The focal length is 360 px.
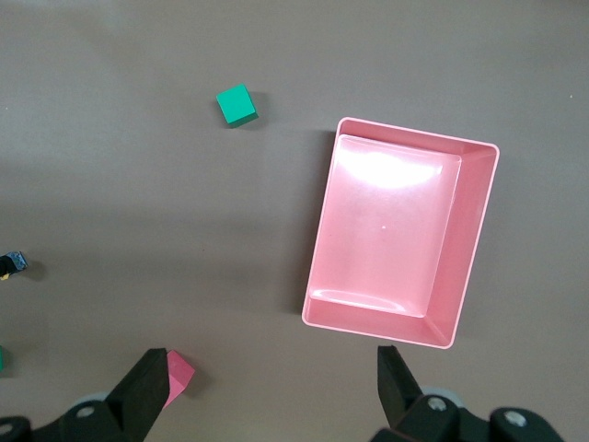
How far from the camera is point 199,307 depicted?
0.67 m

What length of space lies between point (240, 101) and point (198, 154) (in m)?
0.13

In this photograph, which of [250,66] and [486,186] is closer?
[486,186]

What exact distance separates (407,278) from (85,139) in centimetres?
62.9

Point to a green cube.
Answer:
(1, 360)

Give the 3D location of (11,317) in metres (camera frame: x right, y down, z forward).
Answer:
(-0.547, 0.182, 0.677)

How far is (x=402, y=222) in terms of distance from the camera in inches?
24.87

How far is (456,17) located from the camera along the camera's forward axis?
23.01 inches

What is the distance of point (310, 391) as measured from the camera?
0.68m

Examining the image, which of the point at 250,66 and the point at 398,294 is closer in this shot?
the point at 250,66

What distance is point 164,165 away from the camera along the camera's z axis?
63.1 cm

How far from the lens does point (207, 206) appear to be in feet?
2.10

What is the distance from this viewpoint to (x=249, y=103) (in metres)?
0.56

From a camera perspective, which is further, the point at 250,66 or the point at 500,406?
the point at 500,406

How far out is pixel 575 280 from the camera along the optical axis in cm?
63.8

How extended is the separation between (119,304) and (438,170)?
2.077 ft

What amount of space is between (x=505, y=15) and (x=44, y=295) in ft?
3.14

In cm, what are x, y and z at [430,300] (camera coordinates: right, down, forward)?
(24.3, 14.3, 64.7)
